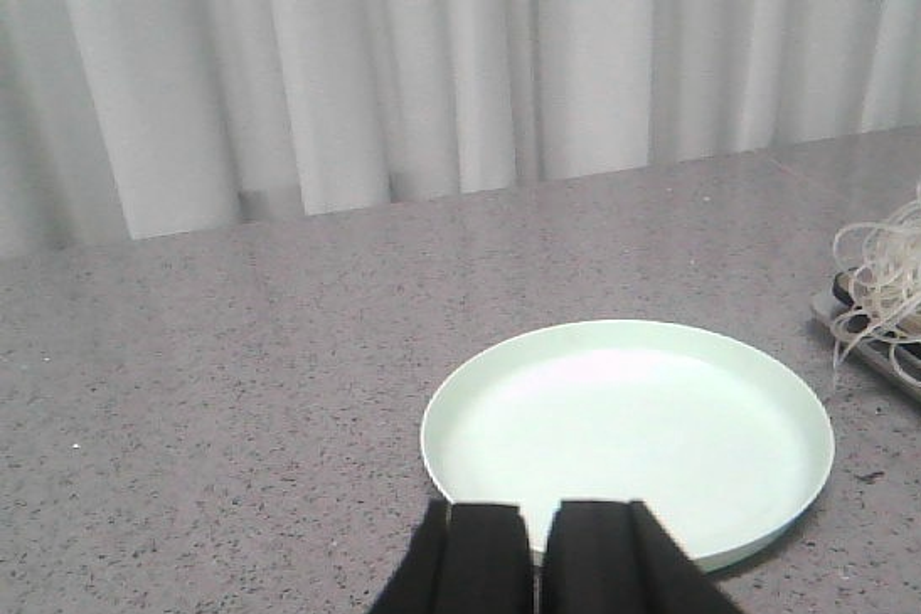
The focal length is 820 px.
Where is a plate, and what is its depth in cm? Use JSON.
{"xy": [670, 416], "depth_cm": 40.2}
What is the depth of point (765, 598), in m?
0.31
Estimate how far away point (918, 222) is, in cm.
40.2
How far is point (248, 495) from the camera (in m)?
0.37
